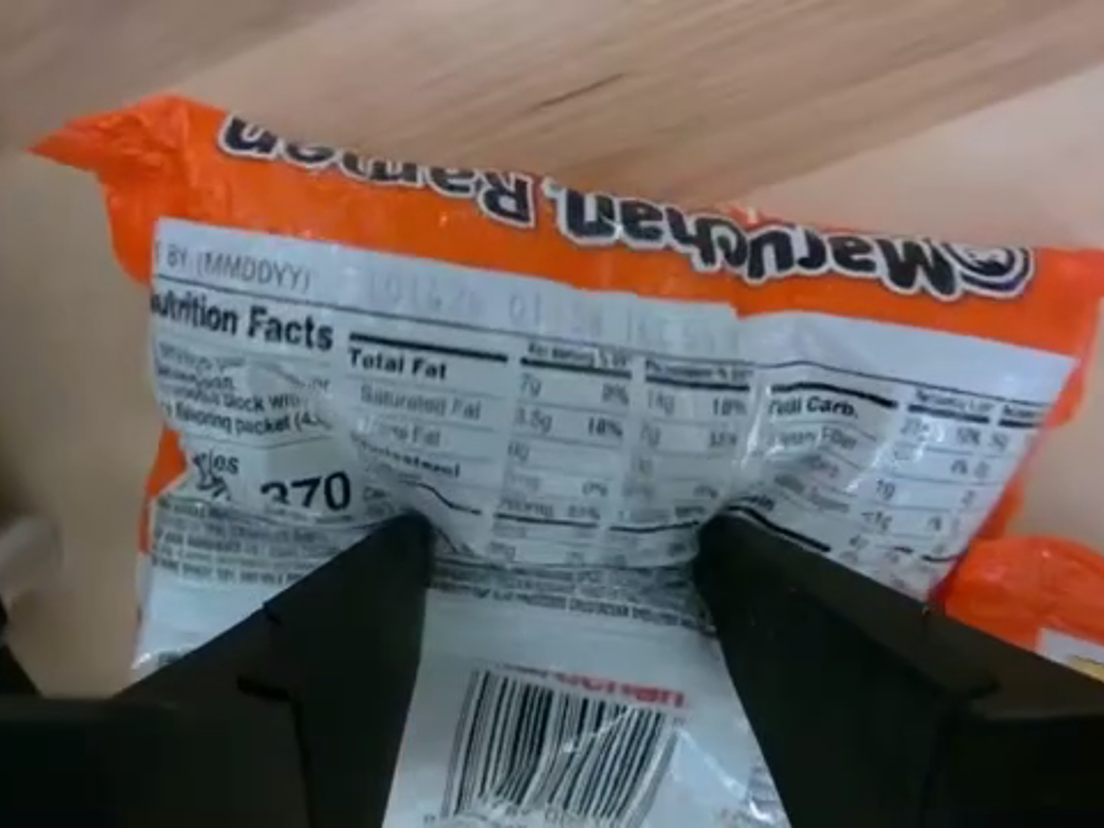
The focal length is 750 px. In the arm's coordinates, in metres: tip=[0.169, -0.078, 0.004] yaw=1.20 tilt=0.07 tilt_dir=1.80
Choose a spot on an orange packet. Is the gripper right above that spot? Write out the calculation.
Orange packet: at (608, 438)
Where the gripper would land: (566, 551)
Offset right in the picture ~ 0.002 m
Offset up in the picture ~ 0.021 m
Picture right, in the arm's axes = (cos(yaw), sin(yaw)) = (cos(1.20), sin(1.20)) = (0.362, 0.932)
Picture up, in the arm's axes = (-sin(yaw), cos(yaw)) = (-0.932, 0.362)
Move = offset right * picture right + offset up * picture up = 0.002 * (0.362, 0.932) + 0.021 * (-0.932, 0.362) = (-0.019, 0.009) m
New position = tip + move = (0.169, -0.078) + (-0.019, 0.009) = (0.150, -0.069) m
Length of the move = sqrt((-0.019)**2 + 0.009**2) = 0.021 m
Lined up (within 0.02 m)? 0.021 >= 0.02, so no
